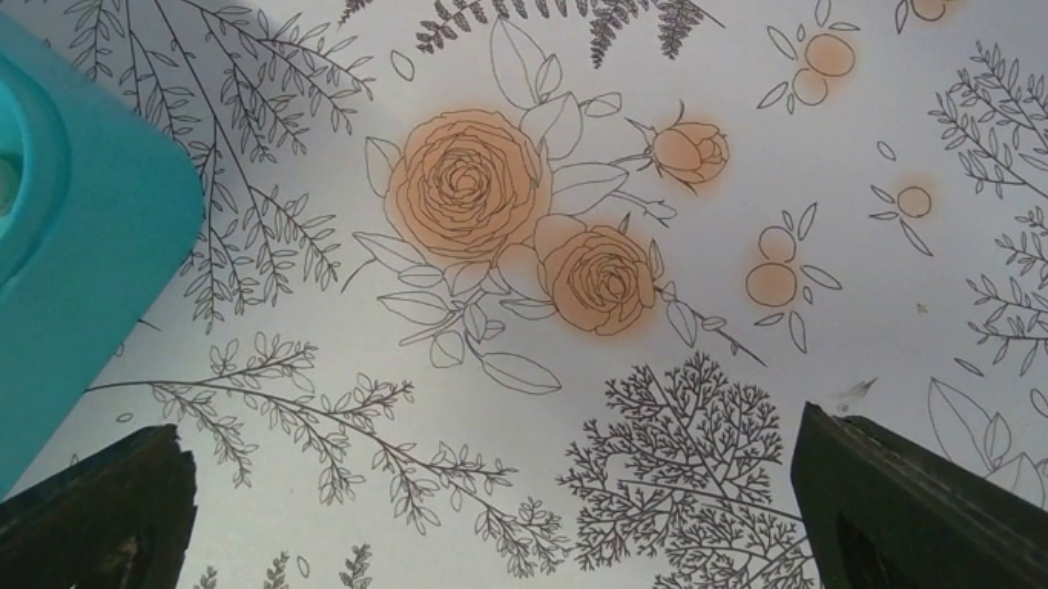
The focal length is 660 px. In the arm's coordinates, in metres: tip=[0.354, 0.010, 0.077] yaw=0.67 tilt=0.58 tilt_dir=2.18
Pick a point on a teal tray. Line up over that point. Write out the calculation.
Teal tray: pixel (23, 290)
Spot straight below the gripper: (501, 401)
Gap right in the image ≈ -0.086 m
Gap up in the image ≈ 0.026 m
Image right, in the arm's axes = (cos(yaw), sin(yaw)) = (cos(0.67), sin(0.67)) = (0.784, 0.621)
Image up, in the arm's axes = (-sin(yaw), cos(yaw)) = (-0.621, 0.784)
Move = gap right × image right + gap up × image up = -0.086 × (0.784, 0.621) + 0.026 × (-0.621, 0.784) = (-0.084, -0.033) m
Goal = tip + move = (0.354, 0.010) + (-0.084, -0.033) = (0.270, -0.023) m
Length of the move = √((-0.084)² + (-0.033)²) = 0.090 m
Lined up already (within 0.02 m)? 0.090 ≥ 0.02, so no
